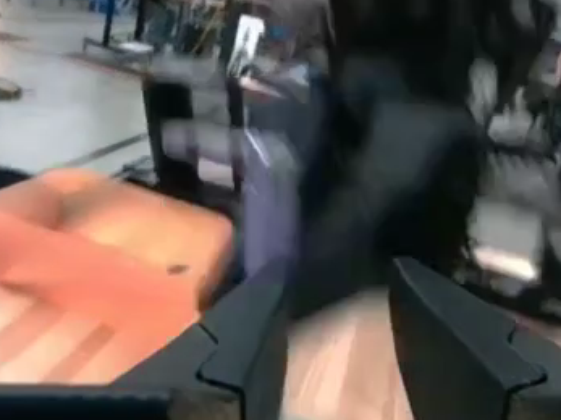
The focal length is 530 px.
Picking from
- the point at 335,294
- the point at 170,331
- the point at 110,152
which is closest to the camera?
the point at 335,294

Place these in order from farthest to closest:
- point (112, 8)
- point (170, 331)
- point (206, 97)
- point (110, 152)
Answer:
1. point (112, 8)
2. point (110, 152)
3. point (170, 331)
4. point (206, 97)

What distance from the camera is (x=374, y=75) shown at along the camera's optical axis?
7.10 inches

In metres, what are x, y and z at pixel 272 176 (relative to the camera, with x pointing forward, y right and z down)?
(0.149, -0.002, -0.010)

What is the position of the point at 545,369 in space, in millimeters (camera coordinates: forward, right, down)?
(61, 31, 19)

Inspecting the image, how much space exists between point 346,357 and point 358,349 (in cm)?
1.8

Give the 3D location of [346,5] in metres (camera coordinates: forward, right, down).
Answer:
(0.178, 0.023, -0.071)

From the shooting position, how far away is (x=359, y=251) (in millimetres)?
141

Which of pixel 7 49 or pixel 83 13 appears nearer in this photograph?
pixel 7 49

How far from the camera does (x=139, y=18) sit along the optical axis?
5.566 meters

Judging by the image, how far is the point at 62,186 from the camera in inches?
20.39

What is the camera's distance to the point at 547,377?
0.195ft

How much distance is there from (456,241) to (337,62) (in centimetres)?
7.5

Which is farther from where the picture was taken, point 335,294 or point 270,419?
point 335,294

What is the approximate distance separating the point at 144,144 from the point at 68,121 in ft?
1.905

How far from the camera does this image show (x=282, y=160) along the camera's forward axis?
15.5 centimetres

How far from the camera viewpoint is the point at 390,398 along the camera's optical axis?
418 millimetres

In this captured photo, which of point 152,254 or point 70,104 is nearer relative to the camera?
point 152,254

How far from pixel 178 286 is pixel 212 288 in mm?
63

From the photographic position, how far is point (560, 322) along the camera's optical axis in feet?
1.929

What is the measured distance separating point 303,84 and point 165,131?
79mm

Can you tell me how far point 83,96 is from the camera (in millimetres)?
4348

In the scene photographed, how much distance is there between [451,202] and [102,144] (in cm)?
344.5
